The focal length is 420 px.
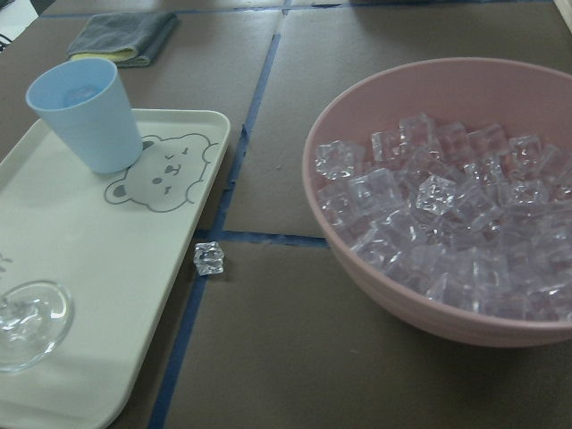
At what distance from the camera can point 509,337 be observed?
0.19m

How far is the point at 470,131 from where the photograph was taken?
0.30 m

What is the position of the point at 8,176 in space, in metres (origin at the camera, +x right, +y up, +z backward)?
(-0.278, 0.041, -0.414)

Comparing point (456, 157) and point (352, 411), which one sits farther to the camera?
point (456, 157)

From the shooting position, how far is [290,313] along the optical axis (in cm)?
29.0

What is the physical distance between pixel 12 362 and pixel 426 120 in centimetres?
33.6

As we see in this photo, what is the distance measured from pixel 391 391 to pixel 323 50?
1.304ft

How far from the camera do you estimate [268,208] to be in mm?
353

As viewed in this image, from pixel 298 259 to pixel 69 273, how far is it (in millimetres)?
183

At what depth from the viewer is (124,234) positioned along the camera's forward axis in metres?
0.35

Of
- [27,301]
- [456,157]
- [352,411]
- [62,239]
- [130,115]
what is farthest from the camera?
[130,115]

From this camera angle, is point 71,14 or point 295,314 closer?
point 295,314

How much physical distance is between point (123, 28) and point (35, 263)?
37.4cm

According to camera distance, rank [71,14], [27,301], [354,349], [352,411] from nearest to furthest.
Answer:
[352,411]
[354,349]
[27,301]
[71,14]

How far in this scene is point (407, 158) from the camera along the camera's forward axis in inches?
11.22

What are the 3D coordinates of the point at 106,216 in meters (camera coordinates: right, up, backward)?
(-0.158, 0.000, -0.366)

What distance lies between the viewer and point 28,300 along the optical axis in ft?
1.04

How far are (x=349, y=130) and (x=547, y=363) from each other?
0.19 m

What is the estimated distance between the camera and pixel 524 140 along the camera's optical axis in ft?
0.92

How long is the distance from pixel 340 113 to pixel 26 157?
34.2 centimetres

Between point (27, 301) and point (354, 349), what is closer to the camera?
point (354, 349)

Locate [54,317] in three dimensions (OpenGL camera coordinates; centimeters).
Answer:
(-17.1, -7.4, -30.5)

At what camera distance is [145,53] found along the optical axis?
526mm
